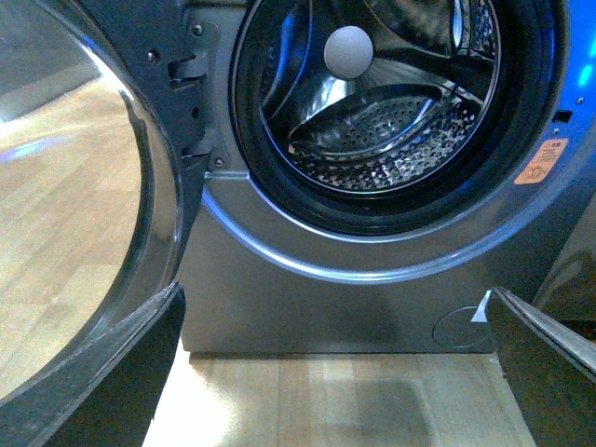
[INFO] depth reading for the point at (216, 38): 15.0 inches
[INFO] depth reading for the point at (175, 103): 13.8 inches
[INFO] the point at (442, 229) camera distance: 20.7 inches
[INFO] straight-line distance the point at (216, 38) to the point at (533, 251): 20.5 inches
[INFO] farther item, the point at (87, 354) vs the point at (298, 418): The point at (298, 418)
